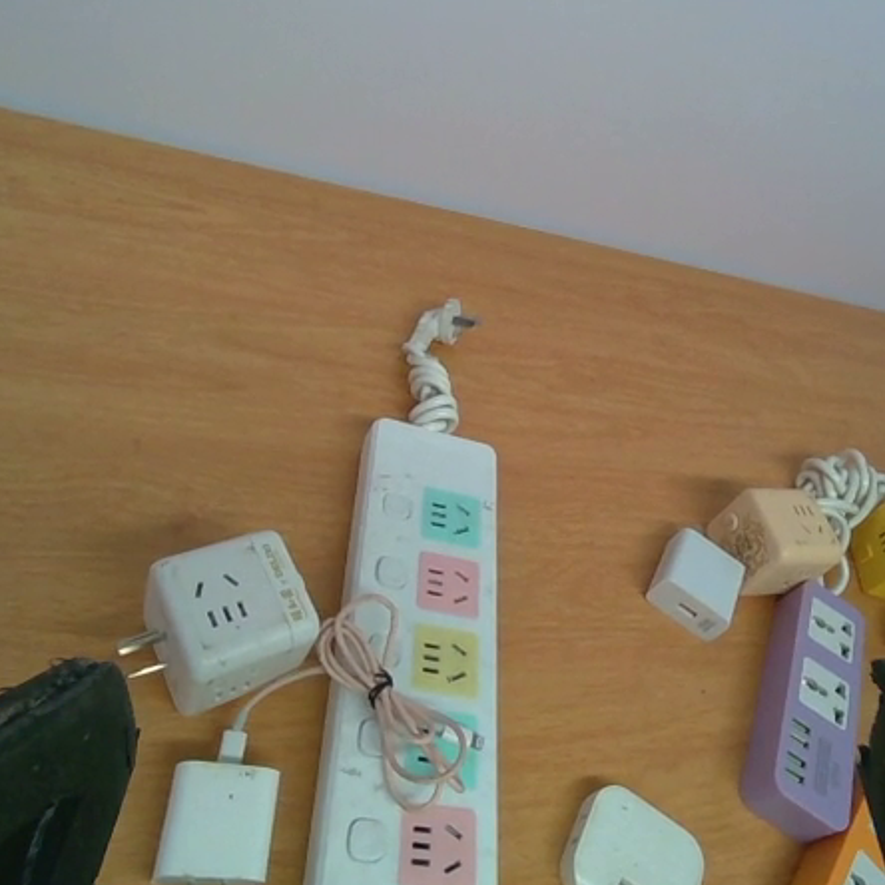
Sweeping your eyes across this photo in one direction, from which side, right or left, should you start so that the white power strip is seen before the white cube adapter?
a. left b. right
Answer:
b
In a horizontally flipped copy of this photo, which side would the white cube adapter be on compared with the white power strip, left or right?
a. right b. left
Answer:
a
